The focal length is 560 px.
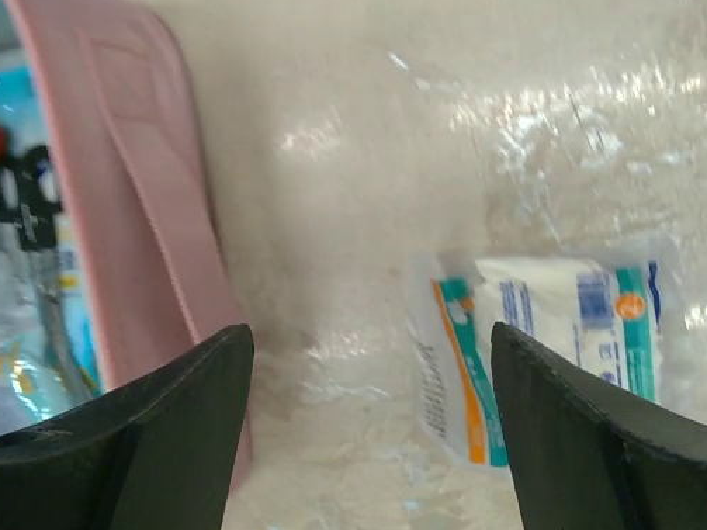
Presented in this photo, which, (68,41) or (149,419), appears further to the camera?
(68,41)

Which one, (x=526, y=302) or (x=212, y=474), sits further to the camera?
(x=526, y=302)

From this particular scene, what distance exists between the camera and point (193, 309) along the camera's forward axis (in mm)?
208

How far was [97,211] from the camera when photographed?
190 millimetres

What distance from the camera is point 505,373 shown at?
13.1 centimetres

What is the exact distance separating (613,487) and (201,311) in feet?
0.554

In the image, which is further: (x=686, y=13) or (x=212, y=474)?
(x=686, y=13)

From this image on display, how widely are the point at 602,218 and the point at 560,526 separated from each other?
15.3cm

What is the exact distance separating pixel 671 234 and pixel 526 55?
0.090 m

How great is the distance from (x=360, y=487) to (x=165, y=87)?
0.203 m

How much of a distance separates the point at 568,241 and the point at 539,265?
16 mm

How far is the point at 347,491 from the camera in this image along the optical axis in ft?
0.879

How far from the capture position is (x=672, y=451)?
0.201 ft

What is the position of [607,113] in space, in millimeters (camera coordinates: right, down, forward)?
(98, -59, 209)

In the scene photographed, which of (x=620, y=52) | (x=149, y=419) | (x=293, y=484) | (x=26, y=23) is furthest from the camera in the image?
(x=293, y=484)

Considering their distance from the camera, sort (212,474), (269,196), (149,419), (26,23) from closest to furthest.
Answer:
1. (149,419)
2. (212,474)
3. (26,23)
4. (269,196)

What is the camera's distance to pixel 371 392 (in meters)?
0.256

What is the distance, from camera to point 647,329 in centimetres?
20.5

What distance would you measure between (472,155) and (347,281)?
0.255 feet

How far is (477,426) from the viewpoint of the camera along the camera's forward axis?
219 millimetres

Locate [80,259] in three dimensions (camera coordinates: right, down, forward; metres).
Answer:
(-0.090, -0.002, 0.185)

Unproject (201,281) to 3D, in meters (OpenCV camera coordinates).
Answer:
(-0.058, 0.007, 0.215)

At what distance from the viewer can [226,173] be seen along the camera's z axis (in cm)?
25.9
